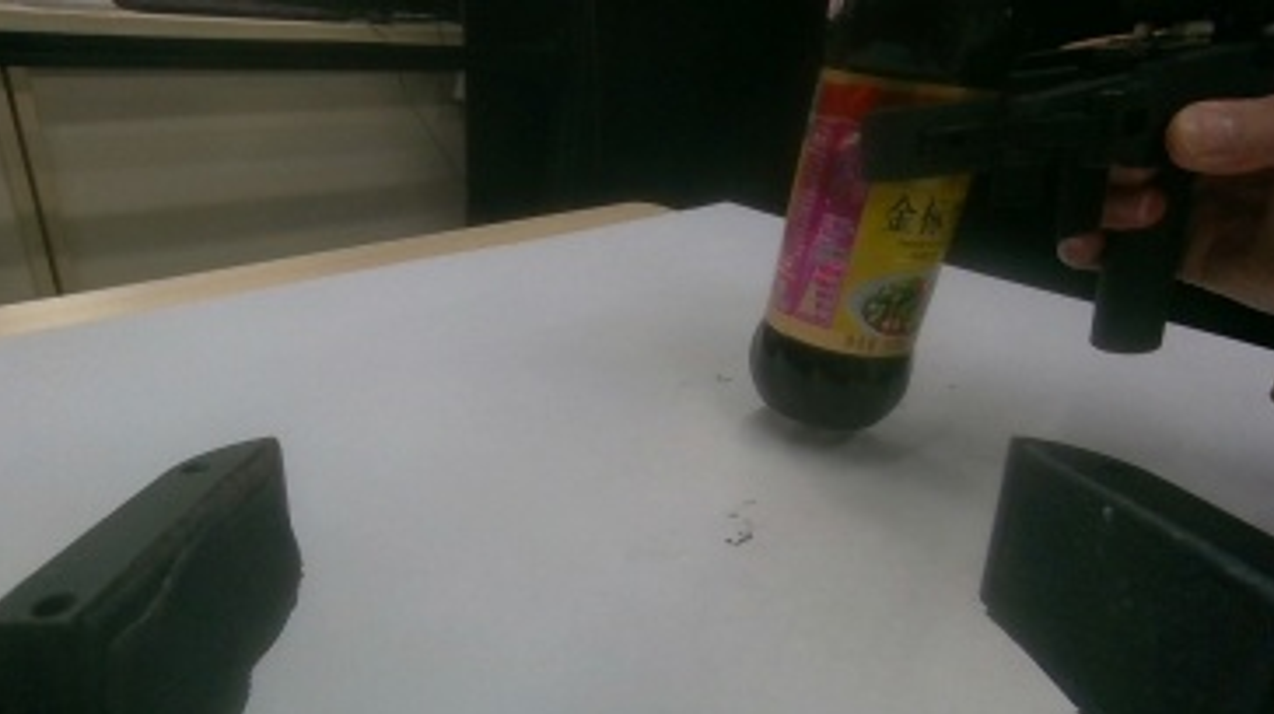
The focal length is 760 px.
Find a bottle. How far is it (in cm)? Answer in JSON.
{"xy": [918, 50], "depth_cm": 24.1}
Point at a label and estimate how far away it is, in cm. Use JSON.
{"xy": [873, 232], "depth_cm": 27.0}
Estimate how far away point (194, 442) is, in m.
0.290
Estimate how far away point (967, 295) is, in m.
0.540
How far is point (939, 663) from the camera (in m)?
0.223
